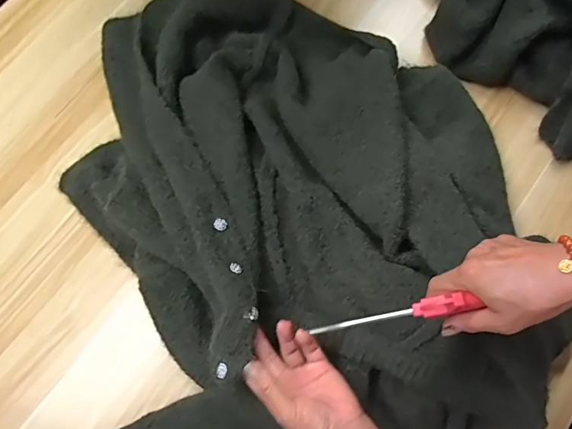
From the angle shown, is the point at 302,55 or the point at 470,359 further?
the point at 302,55

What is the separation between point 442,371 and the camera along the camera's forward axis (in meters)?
0.451

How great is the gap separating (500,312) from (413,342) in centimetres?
15.1

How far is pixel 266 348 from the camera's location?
1.560ft

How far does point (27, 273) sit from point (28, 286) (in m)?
0.018

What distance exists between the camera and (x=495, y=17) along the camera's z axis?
56.5 centimetres

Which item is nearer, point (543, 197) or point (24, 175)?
point (543, 197)

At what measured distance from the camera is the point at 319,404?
0.421m

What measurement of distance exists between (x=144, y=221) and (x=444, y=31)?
47.5 centimetres

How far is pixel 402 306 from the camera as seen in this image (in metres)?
0.476

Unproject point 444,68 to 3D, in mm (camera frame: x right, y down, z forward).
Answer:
(225, -204, 607)

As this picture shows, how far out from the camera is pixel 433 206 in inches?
19.80

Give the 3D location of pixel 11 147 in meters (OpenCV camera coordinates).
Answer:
(-0.373, -0.090, 0.670)

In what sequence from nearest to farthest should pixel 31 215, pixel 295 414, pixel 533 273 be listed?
pixel 533 273
pixel 295 414
pixel 31 215

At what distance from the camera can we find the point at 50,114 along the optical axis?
26.37 inches

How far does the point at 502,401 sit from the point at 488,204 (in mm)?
228

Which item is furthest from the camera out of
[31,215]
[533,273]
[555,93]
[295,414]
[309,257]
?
[31,215]

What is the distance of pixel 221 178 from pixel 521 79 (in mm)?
433

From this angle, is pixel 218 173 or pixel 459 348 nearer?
pixel 459 348

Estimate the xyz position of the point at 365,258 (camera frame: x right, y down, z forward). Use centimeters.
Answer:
(9.4, 5.1, 49.6)

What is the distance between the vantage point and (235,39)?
645 mm

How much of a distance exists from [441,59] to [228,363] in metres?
0.506

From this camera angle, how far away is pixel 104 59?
0.679m
